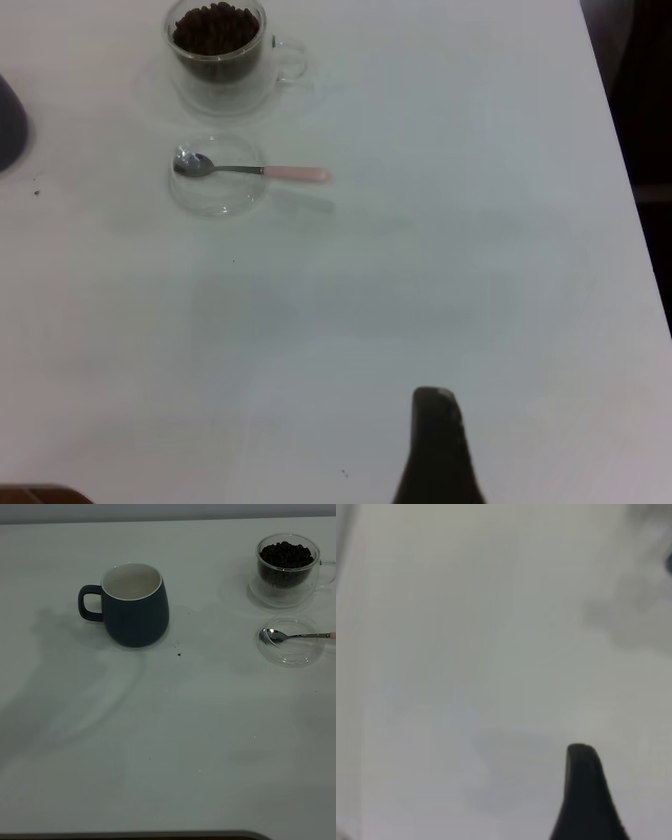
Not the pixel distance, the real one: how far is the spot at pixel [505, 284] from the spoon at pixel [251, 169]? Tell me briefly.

I get 23.5cm.

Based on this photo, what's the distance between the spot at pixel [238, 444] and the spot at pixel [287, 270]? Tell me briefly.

14.0cm

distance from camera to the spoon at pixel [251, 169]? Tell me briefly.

Close to 55.8cm.

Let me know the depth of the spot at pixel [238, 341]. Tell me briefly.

It's about 48.4cm away.

